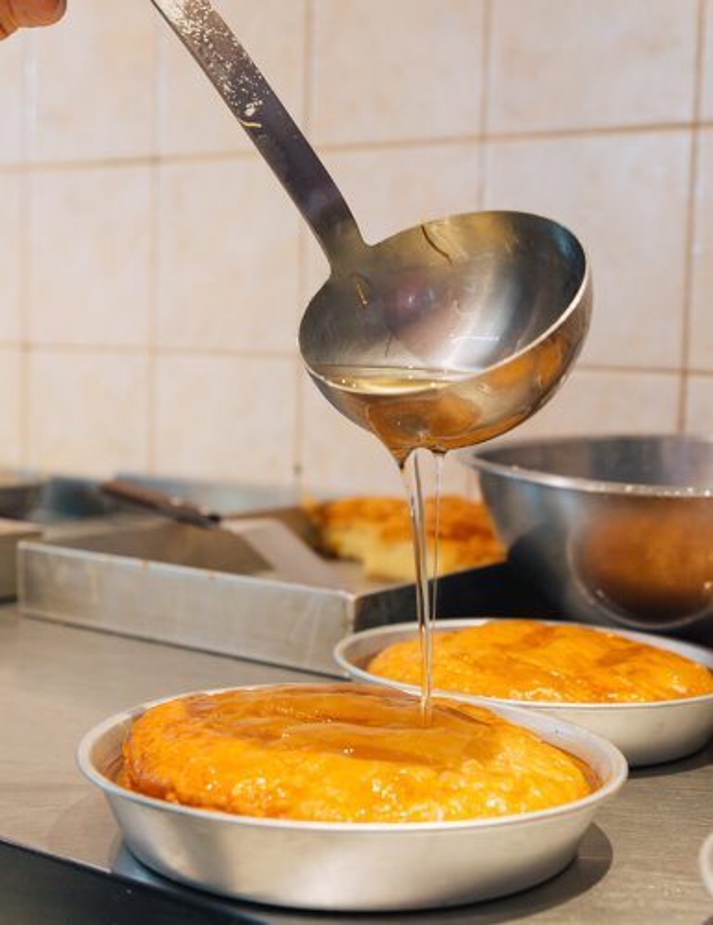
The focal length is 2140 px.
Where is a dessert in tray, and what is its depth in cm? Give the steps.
Pixel: (345, 755)
Edge pixels: (126, 744), (593, 774)
Size in pixels = √((593 - 126)² + (774 - 744)²) = 468 px
True size ≈ 18.5 cm
Distance = focal length · true size / size in pixels = 2140 · 18.5 / 468 = 84.6 cm
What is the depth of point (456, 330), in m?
0.983
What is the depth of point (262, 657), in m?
1.192
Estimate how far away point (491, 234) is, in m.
1.010
